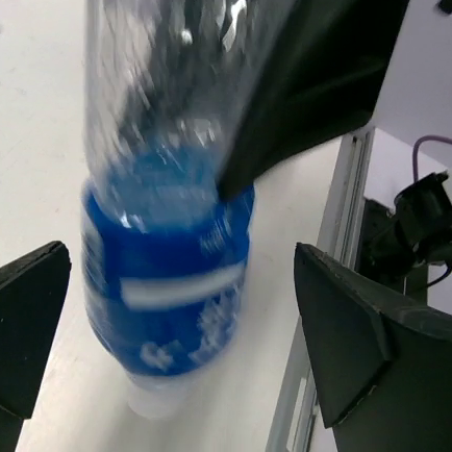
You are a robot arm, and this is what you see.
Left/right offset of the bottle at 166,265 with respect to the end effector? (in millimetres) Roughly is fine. Left by 3 millimetres
